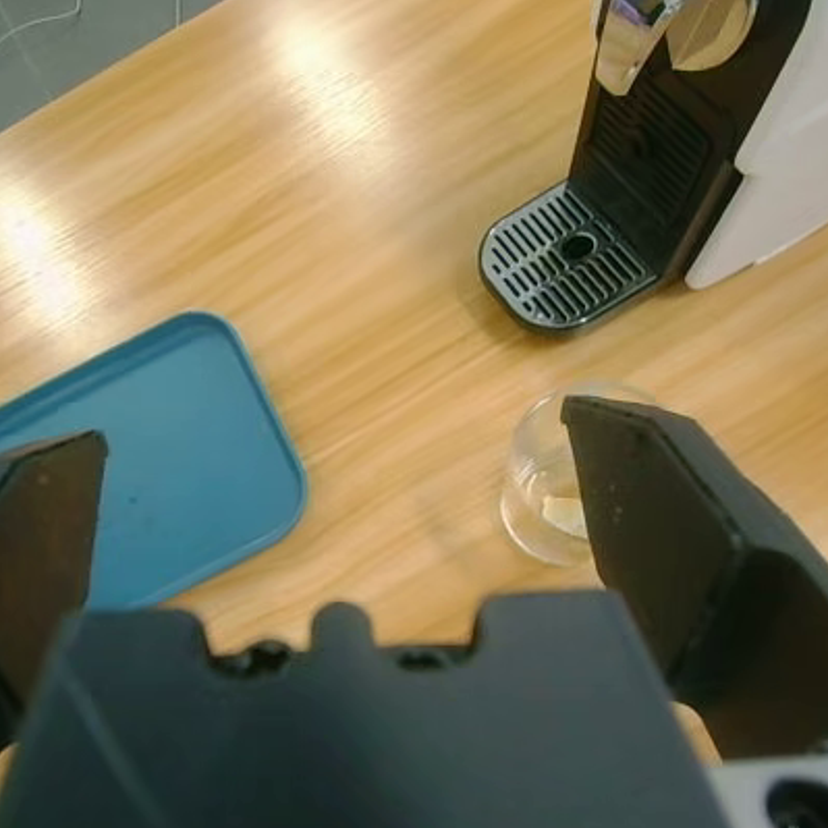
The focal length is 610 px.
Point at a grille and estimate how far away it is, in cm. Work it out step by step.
Pixel: (557, 260)
Endpoints: (512, 214), (603, 314)
Size in the image = √((603 − 512)² + (314 − 214)²) = 135 px
Physical size ≈ 8.2 cm
Distance = focal length × physical size / size in the image = 610 × 8.2 / 135 = 37.1 cm
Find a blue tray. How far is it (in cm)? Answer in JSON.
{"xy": [206, 476], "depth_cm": 37.9}
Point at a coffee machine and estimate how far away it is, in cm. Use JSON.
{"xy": [777, 77], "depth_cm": 21.8}
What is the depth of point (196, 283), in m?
0.424
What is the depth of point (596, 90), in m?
0.299
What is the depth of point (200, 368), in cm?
40.1
